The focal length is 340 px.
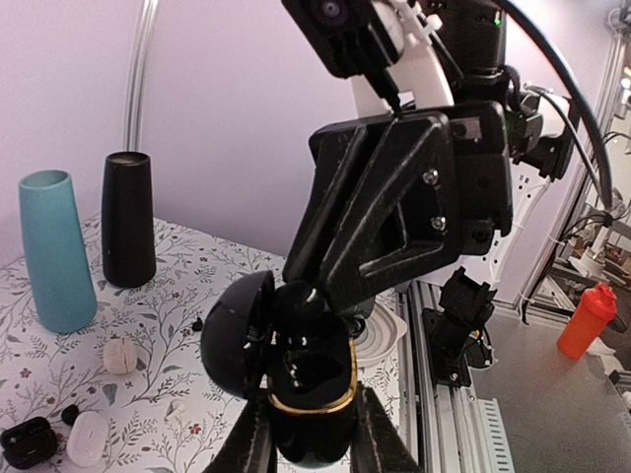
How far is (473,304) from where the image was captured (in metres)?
0.46

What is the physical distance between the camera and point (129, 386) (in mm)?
342

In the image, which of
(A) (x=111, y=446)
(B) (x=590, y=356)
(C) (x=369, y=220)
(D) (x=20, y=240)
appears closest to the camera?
(C) (x=369, y=220)

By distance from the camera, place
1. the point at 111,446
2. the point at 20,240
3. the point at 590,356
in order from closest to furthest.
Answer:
the point at 111,446 < the point at 20,240 < the point at 590,356

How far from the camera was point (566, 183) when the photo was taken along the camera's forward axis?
1.912 ft

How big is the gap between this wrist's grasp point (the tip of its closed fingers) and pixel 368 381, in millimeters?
395

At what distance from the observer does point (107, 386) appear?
329 mm

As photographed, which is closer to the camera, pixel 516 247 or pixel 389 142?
pixel 389 142

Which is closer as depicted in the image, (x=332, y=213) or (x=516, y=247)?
(x=332, y=213)

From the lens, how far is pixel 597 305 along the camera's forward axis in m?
0.50

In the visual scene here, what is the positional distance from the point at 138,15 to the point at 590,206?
1110 mm

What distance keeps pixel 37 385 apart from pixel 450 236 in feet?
1.51

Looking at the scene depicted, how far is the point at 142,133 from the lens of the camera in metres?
0.73

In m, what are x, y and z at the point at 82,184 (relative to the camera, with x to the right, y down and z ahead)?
(-0.504, -0.103, 0.615)

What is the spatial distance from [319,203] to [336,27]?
0.231 feet

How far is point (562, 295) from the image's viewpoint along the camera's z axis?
2.761 ft

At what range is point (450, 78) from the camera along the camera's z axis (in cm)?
15.2

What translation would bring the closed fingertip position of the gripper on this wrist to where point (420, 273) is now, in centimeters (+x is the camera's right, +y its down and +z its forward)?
(4.3, -3.5, 3.5)

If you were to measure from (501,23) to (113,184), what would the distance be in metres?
0.49

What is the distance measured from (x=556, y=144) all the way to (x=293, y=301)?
1.535 ft

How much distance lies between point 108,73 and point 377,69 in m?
0.71

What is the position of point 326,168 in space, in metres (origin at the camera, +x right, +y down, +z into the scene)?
(0.006, -0.026, 0.137)

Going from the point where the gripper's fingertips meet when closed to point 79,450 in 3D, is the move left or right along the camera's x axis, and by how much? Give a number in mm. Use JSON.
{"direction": "left", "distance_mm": 230}

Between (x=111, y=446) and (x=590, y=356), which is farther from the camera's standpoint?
(x=590, y=356)

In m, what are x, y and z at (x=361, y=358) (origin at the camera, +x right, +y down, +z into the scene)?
(0.074, 0.190, 0.480)

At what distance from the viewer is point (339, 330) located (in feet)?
0.31

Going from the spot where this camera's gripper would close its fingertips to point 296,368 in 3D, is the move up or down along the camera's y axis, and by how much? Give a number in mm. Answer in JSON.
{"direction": "up", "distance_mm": 18}
